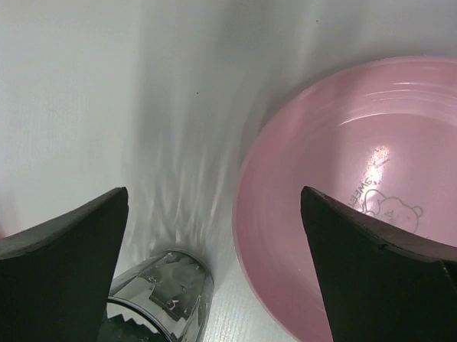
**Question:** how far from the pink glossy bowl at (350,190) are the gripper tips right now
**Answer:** 10.5 centimetres

